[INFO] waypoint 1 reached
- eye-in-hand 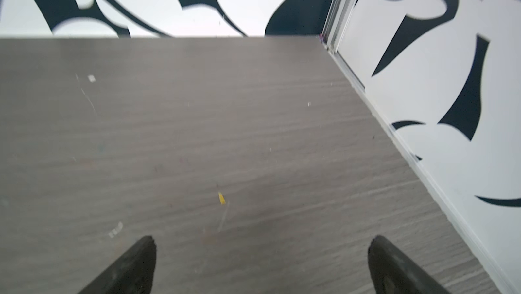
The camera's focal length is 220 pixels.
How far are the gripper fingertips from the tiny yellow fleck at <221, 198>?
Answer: 135 mm
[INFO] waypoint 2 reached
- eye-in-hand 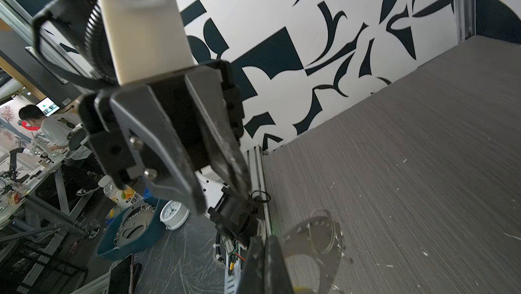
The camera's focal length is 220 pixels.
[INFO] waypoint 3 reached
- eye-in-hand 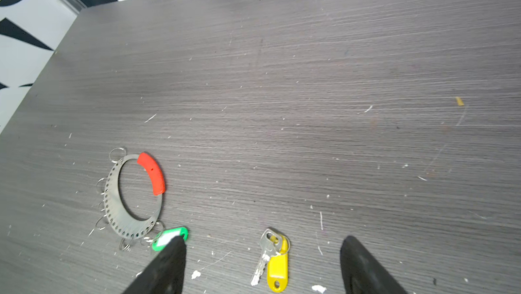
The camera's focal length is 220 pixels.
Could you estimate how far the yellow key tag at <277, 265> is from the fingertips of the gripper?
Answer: 160 mm
